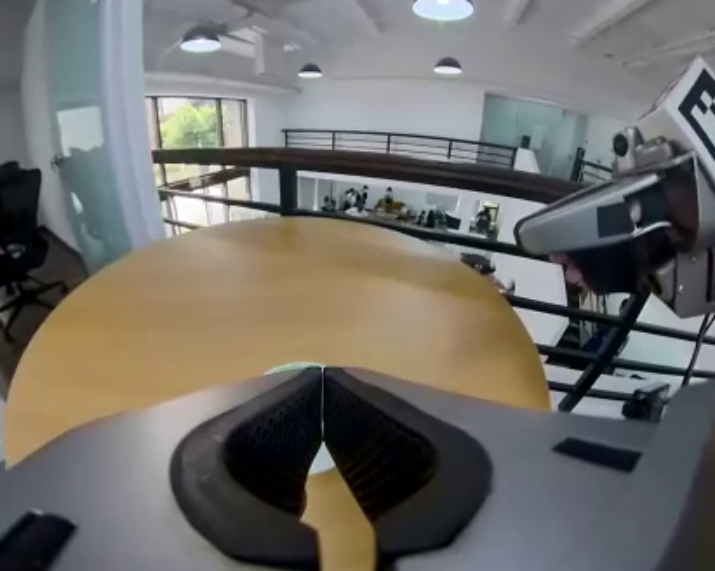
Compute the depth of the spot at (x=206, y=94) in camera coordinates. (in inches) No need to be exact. 150in
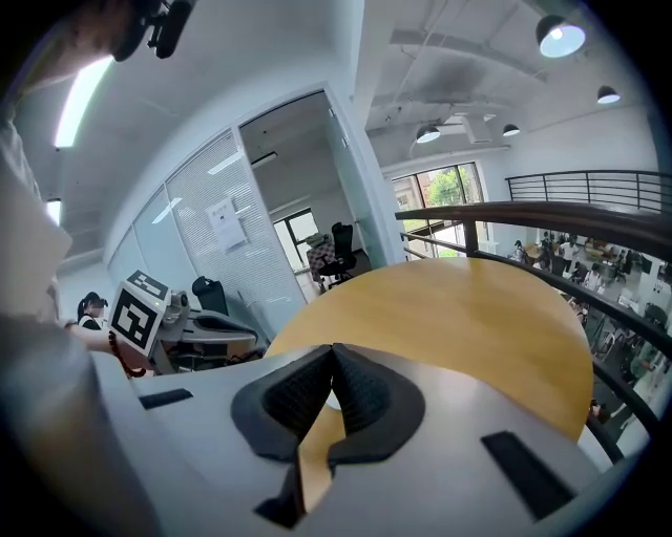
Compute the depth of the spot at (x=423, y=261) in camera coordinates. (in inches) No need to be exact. 32in
